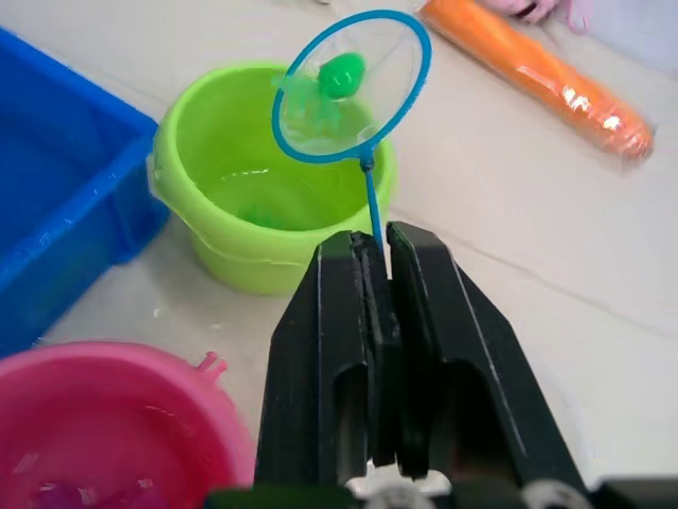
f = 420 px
the surface at column 532, row 130 camera depth (cm): 43
further back: the surface at column 643, row 68 or the surface at column 534, row 276: surface at column 643, row 68
direct distance the surface at column 643, row 68–the surface at column 118, row 315 (cm): 67
depth offset the surface at column 674, row 321 relative to the surface at column 125, row 349 (cm): 18
depth at the surface at column 118, row 315 (cm): 24
direct distance the surface at column 125, row 349–the surface at column 674, row 321 (cm): 41
